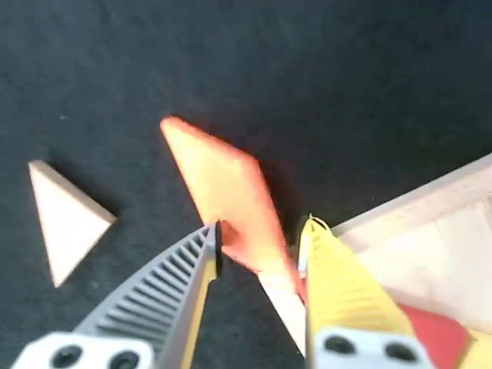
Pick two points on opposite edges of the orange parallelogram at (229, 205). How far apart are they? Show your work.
True span ≈ 2.6 cm
Edges: (201, 218), (268, 188)
Span in pixels = √((268 - 201)² + (218 - 188)²) = 73 px
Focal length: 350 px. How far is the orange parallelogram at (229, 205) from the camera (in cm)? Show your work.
Distance from the camera = focal length × true span / span in pixels = 350 × 2.6 / 73 = 12.5 cm
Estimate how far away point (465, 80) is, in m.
0.111
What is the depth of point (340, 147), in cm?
11.8
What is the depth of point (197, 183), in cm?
12.0
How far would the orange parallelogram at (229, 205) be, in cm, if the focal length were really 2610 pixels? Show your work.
Distance from the camera = focal length × true span / span in pixels = 2610 × 2.6 / 73 = 93.0 cm
